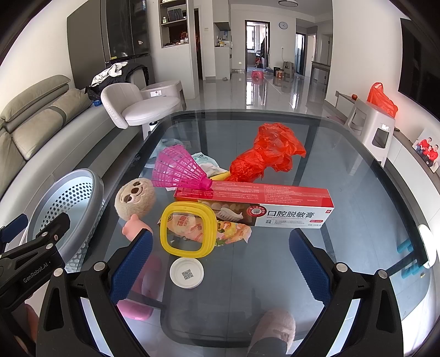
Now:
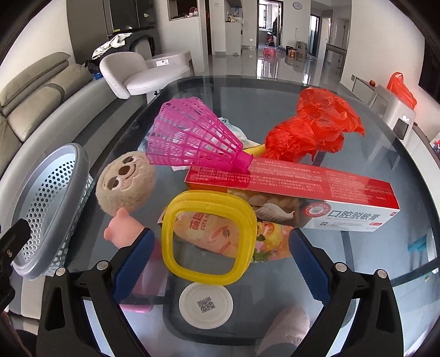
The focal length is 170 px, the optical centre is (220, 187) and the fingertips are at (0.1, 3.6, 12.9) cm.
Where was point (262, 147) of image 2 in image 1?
[228, 173]
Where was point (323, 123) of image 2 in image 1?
[269, 152]
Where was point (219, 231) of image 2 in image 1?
[195, 227]
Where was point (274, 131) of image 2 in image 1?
[234, 161]
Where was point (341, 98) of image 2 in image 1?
[287, 129]
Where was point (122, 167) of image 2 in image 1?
[133, 188]
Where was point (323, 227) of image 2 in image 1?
[269, 225]
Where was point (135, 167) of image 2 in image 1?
[142, 188]
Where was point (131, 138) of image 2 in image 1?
[135, 167]
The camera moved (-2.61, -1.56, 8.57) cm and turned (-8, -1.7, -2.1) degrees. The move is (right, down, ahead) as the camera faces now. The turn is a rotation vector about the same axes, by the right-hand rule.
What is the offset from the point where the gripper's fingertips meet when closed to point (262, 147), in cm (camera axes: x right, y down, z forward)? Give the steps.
In image 1: (228, 173)
Lens distortion: small
With the camera's turn undone = (228, 173) rotated by (8, 1.7, 2.1) degrees = (234, 149)
Shift in x = 234 − 262 = -28 px
Pixels from centre = 234 − 220 = 14 px
Depth = (focal length × move right − pixels from centre × move ahead) / shift = (170 × (-2.61) − 14 × 8.57) / (-28) = (-443.7 − 119.98) / (-28) = -563.68 / (-28) = 20.1 cm
Right of the camera ≈ 5.2 cm
Down from the camera ≈ -5.0 cm
Offset = (right, down, depth) − fingertips = (5.2, -5.0, 20.1) − (0.1, 3.6, 12.9) = (5.1, -8.6, 7.2) cm
Would closing now pinch that exact spot? no
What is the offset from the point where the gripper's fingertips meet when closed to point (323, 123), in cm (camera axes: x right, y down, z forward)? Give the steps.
In image 1: (269, 152)
Lens distortion: too large to triangulate
Depth ≈ 14.7 cm
Right of the camera ≈ 11.0 cm
Down from the camera ≈ -6.9 cm
Offset = (right, down, depth) − fingertips = (11.0, -6.9, 14.7) − (0.1, 3.6, 12.9) = (10.9, -10.5, 1.8) cm
Would closing now pinch that exact spot? no
